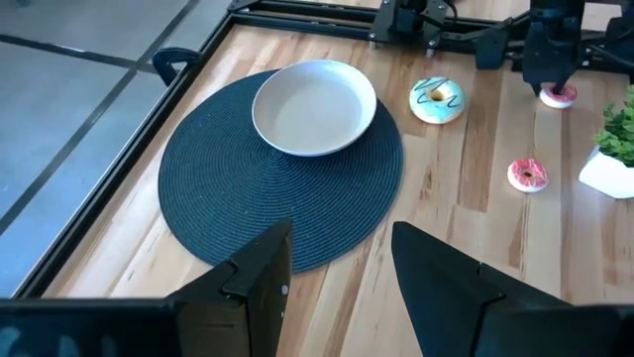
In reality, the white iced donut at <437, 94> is 3.4 inches wide.
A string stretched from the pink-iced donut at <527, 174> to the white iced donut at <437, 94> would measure 7.0 inches.
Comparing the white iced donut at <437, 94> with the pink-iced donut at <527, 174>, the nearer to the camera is the pink-iced donut.
